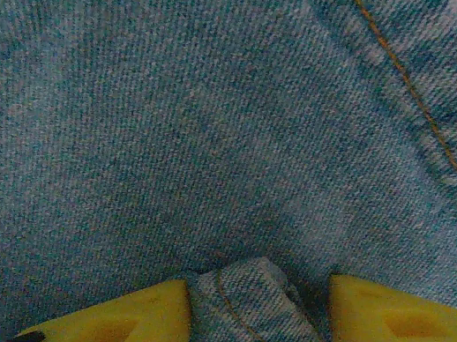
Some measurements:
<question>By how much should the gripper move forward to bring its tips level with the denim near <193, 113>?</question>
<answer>0.3 inches.</answer>
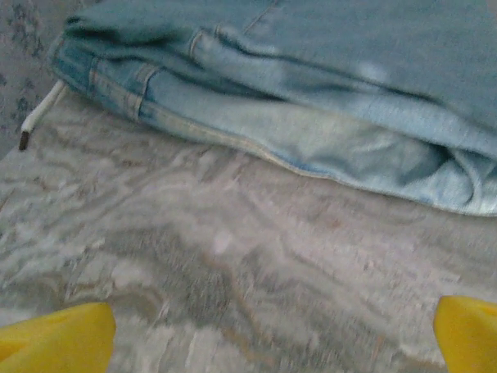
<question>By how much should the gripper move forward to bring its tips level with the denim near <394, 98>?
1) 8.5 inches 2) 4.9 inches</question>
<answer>2) 4.9 inches</answer>
